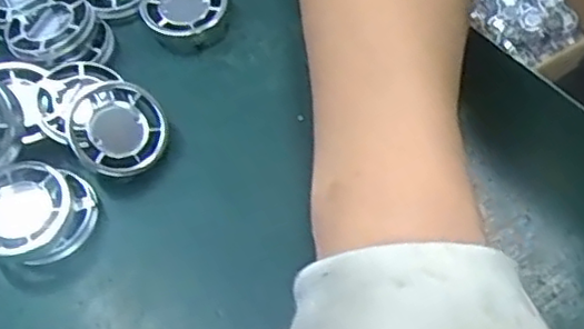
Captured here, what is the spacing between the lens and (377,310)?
0.189 m

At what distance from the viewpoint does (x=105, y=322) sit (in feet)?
0.984

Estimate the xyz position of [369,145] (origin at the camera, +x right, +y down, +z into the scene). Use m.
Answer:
(0.024, -0.006, 0.231)

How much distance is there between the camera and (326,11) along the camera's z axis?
0.896 ft

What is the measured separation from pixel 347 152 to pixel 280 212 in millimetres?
82

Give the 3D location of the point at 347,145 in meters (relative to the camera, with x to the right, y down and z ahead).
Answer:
(0.018, -0.006, 0.235)

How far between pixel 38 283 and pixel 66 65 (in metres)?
0.096

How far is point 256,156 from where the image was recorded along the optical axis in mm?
312

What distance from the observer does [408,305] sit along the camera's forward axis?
7.37 inches

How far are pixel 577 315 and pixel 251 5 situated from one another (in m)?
0.195

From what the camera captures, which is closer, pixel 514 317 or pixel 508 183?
pixel 514 317

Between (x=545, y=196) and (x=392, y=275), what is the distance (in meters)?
0.118

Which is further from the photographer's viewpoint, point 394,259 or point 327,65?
point 327,65

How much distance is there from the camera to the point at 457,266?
195 millimetres

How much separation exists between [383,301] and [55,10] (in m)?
0.224

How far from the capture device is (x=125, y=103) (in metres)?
0.304

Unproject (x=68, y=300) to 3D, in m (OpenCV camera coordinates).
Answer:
(-0.088, 0.053, 0.297)

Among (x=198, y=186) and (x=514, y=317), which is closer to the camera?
(x=514, y=317)

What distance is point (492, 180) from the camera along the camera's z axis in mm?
289

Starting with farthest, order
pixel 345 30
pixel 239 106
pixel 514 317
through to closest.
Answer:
1. pixel 239 106
2. pixel 345 30
3. pixel 514 317

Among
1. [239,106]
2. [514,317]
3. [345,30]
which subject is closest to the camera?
[514,317]

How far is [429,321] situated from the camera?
7.19 inches

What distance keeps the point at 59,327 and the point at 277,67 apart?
14.0cm
